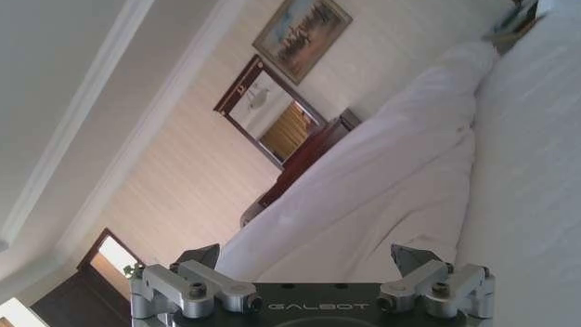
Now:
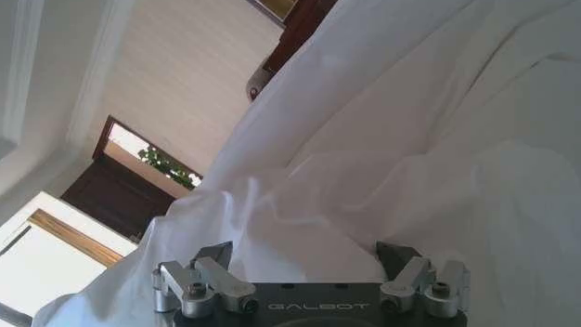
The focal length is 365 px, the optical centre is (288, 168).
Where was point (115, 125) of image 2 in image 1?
[109, 238]
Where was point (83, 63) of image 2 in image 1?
[95, 178]
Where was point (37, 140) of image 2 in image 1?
[29, 243]
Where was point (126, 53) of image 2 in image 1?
[137, 174]
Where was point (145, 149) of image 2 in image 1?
[131, 265]
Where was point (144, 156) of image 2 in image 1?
[129, 272]
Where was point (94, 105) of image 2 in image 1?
[94, 216]
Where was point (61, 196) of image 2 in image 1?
[31, 305]
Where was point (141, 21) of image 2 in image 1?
[157, 149]
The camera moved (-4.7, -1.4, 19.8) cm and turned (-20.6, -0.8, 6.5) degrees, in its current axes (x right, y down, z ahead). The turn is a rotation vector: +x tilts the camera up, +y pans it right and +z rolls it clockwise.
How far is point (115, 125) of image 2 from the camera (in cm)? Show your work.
Same point in image 1: (109, 238)
Lens distortion: small
Without the rotation = (109, 238) rotated by (20.6, 0.8, -6.5) degrees = (119, 125)
Shift in x = 119 - 115 = 4 px, too small to triangulate
Estimated depth: about 466.7 cm
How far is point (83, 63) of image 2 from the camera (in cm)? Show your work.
Same point in image 1: (95, 178)
Lens distortion: small
Without the rotation = (95, 178) rotated by (20.6, 0.8, -6.5) degrees = (88, 66)
Shift in x = 88 - 83 = 5 px, too small to triangulate
Estimated depth: about 389.5 cm
